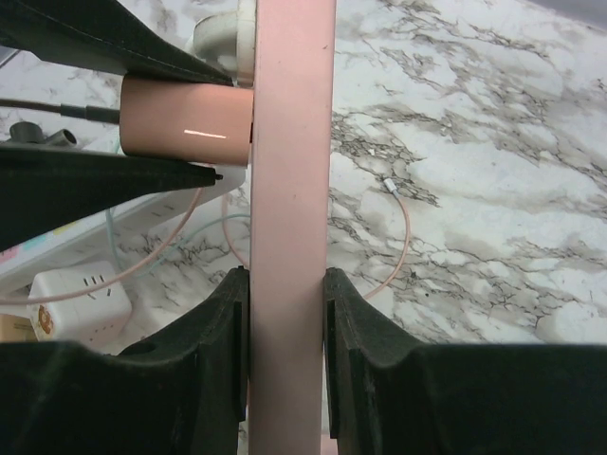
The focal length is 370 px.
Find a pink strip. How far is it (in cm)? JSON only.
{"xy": [296, 28], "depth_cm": 12.3}
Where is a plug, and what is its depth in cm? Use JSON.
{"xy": [91, 319], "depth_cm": 29.1}
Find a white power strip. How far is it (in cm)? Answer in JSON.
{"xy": [64, 246], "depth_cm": 27.7}
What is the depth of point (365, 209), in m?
0.382
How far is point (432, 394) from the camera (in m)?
0.040
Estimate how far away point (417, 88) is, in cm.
43.7
